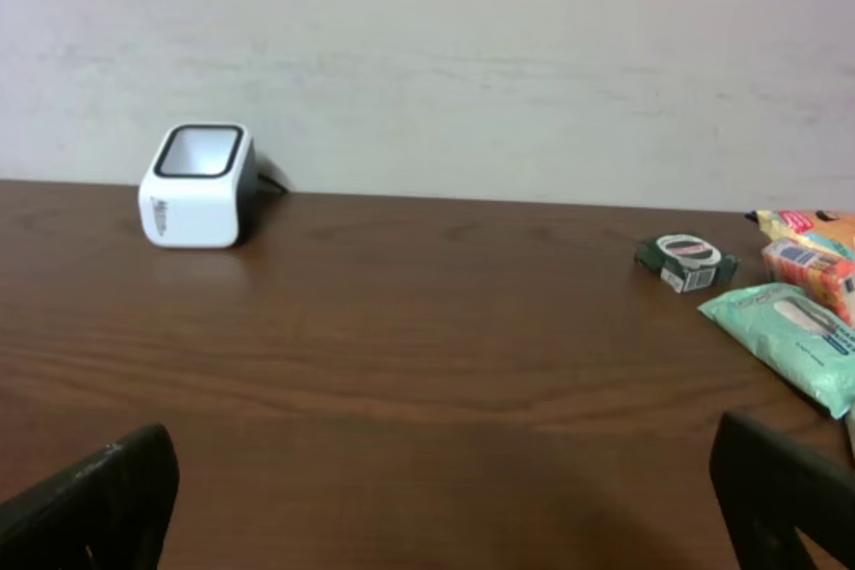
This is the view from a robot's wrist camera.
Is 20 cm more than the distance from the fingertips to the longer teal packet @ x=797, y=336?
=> no
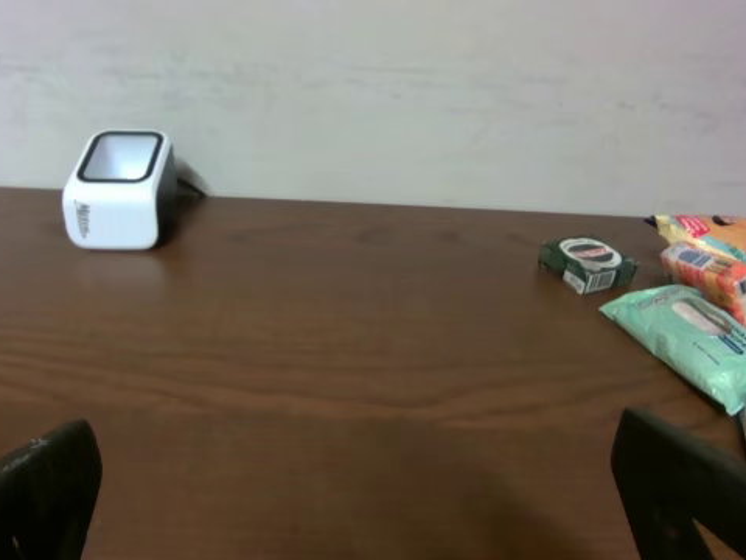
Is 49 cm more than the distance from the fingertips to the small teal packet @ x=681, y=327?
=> yes
